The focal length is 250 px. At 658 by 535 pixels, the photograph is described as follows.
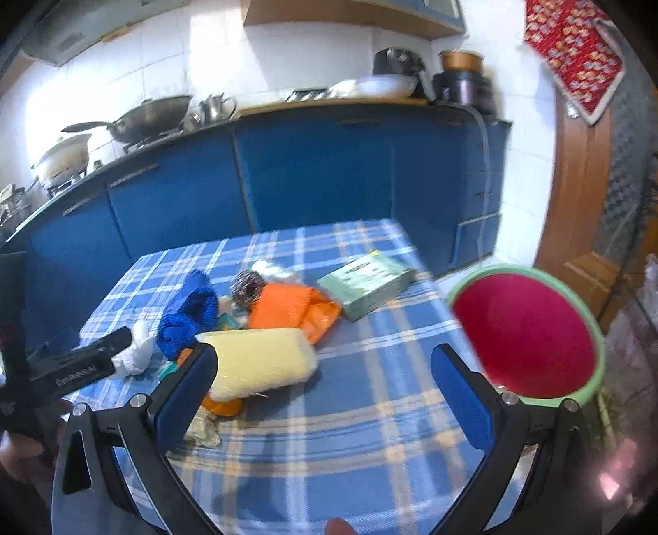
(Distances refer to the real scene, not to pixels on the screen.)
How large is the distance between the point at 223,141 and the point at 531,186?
1.308 m

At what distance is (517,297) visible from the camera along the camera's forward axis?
314 mm

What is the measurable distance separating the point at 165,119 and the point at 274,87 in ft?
1.748

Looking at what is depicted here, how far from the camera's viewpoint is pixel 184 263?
0.409m

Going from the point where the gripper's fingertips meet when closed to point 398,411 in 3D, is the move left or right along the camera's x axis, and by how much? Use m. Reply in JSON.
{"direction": "right", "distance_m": 0.052}

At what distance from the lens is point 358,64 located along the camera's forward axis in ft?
3.075

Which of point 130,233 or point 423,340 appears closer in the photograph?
point 423,340

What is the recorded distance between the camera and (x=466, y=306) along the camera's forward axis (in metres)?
0.326

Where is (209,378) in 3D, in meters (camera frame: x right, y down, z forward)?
(-0.051, 0.046, 0.094)

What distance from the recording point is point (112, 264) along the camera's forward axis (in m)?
0.531

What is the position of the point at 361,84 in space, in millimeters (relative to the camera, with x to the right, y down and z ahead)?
(114, -608, 651)

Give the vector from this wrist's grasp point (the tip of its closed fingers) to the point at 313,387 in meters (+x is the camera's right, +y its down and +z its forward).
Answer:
(-0.012, 0.057, 0.061)

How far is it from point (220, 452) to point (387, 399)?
0.135 metres

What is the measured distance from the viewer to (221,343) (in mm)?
160

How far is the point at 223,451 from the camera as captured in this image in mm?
143

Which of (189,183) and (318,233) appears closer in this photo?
(318,233)

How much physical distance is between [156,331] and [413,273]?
32.7 cm

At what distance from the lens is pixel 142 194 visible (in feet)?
1.641

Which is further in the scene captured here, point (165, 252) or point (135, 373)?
point (165, 252)

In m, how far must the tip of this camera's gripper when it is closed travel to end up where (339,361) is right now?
0.091

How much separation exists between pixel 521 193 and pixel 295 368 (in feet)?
4.443

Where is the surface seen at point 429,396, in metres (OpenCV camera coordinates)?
(0.079, 0.095, 0.165)

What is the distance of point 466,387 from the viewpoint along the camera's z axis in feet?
0.238

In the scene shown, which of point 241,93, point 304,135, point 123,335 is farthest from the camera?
point 241,93

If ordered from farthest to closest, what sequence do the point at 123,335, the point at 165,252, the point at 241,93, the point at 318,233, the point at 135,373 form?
1. the point at 241,93
2. the point at 165,252
3. the point at 318,233
4. the point at 135,373
5. the point at 123,335

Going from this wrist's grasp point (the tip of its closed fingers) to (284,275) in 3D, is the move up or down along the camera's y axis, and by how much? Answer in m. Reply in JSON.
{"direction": "up", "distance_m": 0.033}

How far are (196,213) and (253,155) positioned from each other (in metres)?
0.211
